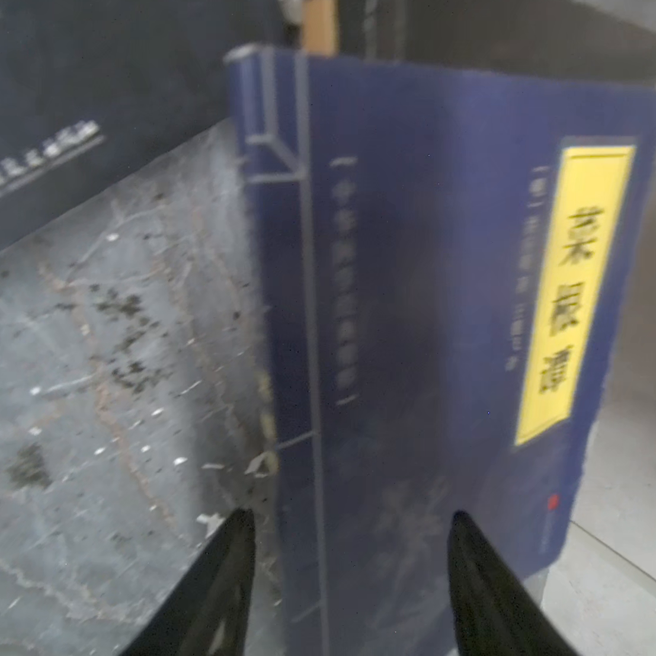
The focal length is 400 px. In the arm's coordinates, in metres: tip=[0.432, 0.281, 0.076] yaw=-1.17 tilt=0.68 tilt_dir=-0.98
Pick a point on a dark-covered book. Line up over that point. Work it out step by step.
Dark-covered book: at (11, 72)
Going straight down, the gripper lands at: (233, 403)
Error right in the image ≈ -0.041 m
Error up in the image ≈ 0.091 m
Image right, in the arm's axes = (cos(yaw), sin(yaw)) = (cos(-1.17), sin(-1.17)) = (0.390, -0.921)
Image up, in the arm's axes = (-sin(yaw), cos(yaw)) = (0.921, 0.390)
Move = error right * image right + error up * image up = -0.041 * (0.390, -0.921) + 0.091 * (0.921, 0.390) = (0.068, 0.073) m
Target = tip + move = (0.432, 0.281) + (0.068, 0.073) = (0.500, 0.354) m
Distance to move = sqrt(0.068^2 + 0.073^2) = 0.100 m
Lined up to begin with (within 0.02 m)? 0.100 >= 0.02, so no
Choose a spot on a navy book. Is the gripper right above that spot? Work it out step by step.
Navy book: at (445, 192)
Going straight down, the gripper lands at: (233, 403)
Error right in the image ≈ 0.030 m
Error up in the image ≈ 0.070 m
Image right, in the arm's axes = (cos(yaw), sin(yaw)) = (cos(-1.17), sin(-1.17)) = (0.390, -0.921)
Image up, in the arm's axes = (-sin(yaw), cos(yaw)) = (0.921, 0.390)
Move = error right * image right + error up * image up = 0.030 * (0.390, -0.921) + 0.070 * (0.921, 0.390) = (0.076, 0.000) m
Target = tip + move = (0.432, 0.281) + (0.076, 0.000) = (0.508, 0.281) m
Distance to move = sqrt(0.076^2 + 0.000^2) = 0.076 m
Lined up (within 0.02 m)? 0.076 >= 0.02, so no
